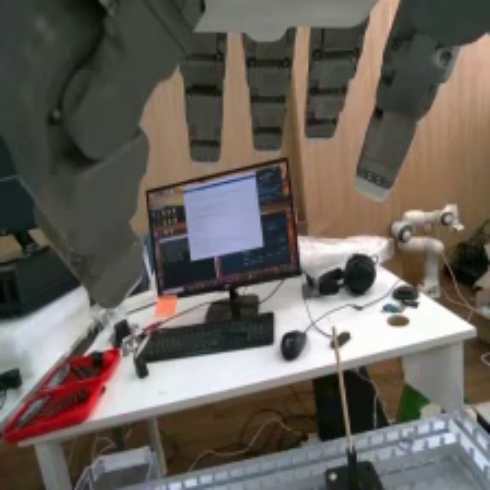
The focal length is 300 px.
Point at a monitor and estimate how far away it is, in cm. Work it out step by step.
Position in the image: (237, 228)
Endpoints: (154, 242), (295, 224)
Apparent size = sqrt((295 - 154)^2 + (242 - 224)^2) = 142 px
True size: about 52.3 cm
Depth = focal length * true size / apparent size = 300 * 52.3 / 142 = 110.5 cm
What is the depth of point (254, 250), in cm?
108.0
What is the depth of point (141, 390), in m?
0.81
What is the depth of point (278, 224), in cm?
106.6
